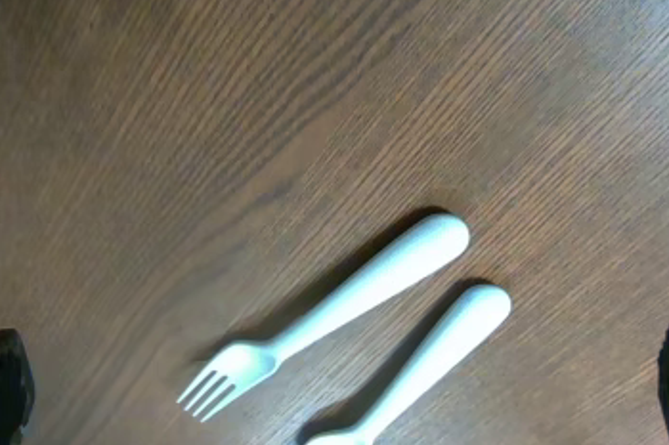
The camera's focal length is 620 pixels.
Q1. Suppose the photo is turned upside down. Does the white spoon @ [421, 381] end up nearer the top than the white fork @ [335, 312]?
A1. yes

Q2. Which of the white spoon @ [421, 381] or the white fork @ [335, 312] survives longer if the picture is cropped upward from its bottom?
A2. the white fork

